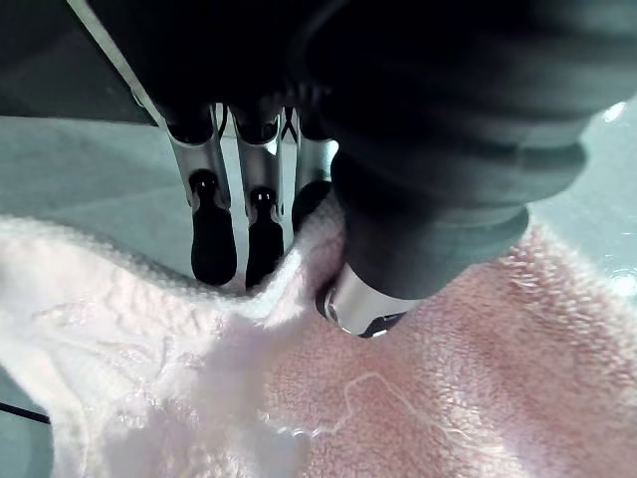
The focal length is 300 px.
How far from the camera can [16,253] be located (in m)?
0.110

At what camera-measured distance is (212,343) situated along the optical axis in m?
0.127

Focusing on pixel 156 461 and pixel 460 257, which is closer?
pixel 460 257

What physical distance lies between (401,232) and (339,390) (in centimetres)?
9.5

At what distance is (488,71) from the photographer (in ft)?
0.134

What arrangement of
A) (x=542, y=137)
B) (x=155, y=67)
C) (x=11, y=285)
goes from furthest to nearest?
(x=11, y=285)
(x=155, y=67)
(x=542, y=137)

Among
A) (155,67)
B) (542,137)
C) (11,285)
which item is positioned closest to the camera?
(542,137)

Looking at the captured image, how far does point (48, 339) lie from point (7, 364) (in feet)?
0.086

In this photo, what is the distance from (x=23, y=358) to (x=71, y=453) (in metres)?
0.044

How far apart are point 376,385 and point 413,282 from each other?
7.9cm

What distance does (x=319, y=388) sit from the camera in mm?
129

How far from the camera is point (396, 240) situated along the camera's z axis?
0.063 meters

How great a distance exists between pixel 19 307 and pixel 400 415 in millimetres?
160

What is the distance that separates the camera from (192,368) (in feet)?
0.416

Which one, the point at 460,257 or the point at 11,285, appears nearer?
the point at 460,257

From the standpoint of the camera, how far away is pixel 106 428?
122mm

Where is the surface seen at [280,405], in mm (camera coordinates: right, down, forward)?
(-20, 68, 128)

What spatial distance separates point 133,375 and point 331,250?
105 mm

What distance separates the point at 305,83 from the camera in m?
0.062

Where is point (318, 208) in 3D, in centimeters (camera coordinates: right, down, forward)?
(-0.2, -1.1, 8.6)

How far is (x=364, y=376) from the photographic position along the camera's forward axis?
5.22 inches

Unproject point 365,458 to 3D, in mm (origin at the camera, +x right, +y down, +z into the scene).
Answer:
(17, 90, 126)

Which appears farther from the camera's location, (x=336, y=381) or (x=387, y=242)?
(x=336, y=381)
